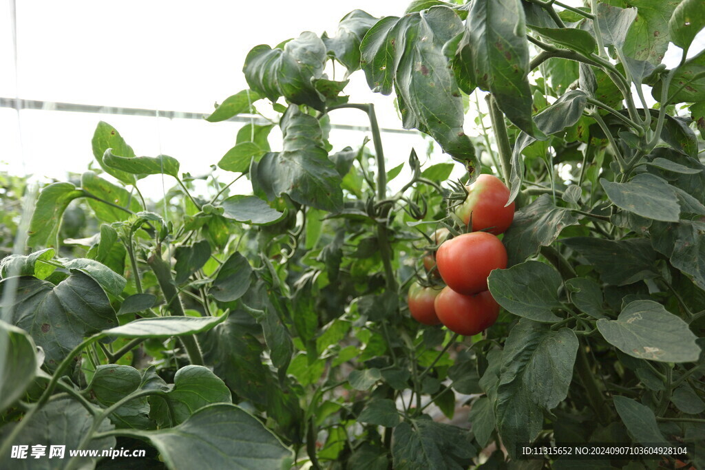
Taking the leaf at (421, 76) as the reference, the tomato cluster at (466, 263) is farther away by 3 inches.
Taking the green leaf at (533, 378) as the reference, the green stem at (173, 302) is farther away by 6 inches.
Taking point (494, 218) as the reference, point (178, 46) is farther away by 10 inches.
